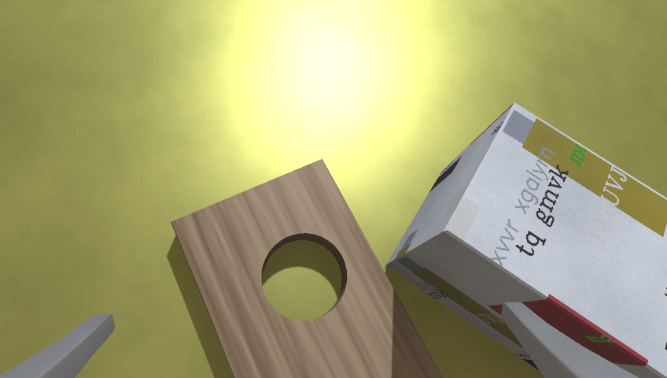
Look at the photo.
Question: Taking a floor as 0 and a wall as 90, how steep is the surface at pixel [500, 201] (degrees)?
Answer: 0°

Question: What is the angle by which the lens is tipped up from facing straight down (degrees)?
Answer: 22°

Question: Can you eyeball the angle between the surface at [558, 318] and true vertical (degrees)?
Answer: 0°

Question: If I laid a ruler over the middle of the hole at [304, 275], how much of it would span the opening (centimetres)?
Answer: 3.9 centimetres

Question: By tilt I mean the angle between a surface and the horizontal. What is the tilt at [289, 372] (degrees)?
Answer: 0°

